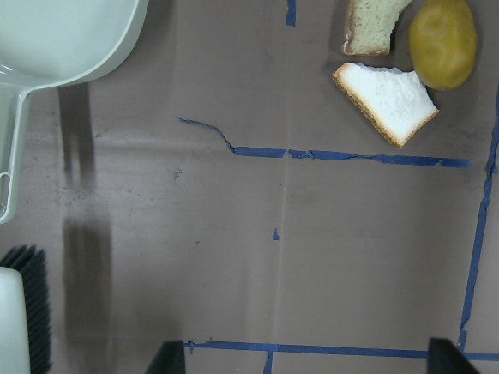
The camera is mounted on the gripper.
Input: Say right or left: where are the gripper jaws relative to the dustpan at [57, 43] in the photo?
Output: right
Input: From the gripper, is the brush handle at [13, 323] toward the right or left edge of the image?
Output: left
Input: Is 53 cm of forward travel too little to carry the fingertips to the point where they line up with the dustpan at [57, 43]? Yes or no?
Output: no
Input: Take the dustpan at [57, 43] as the reference point: in the frame, is the brush handle at [13, 323] up or down from it?
Output: down
